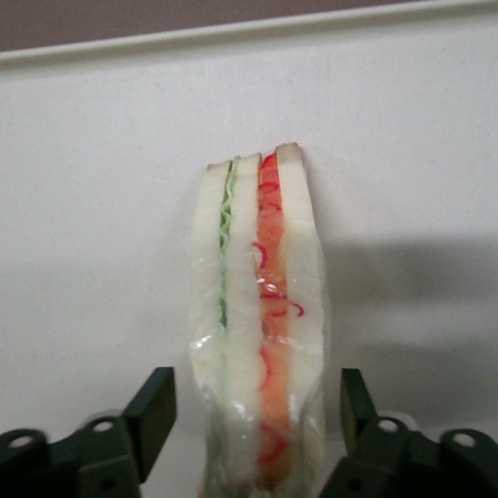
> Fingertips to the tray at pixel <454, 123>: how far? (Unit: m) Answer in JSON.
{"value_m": 0.145}
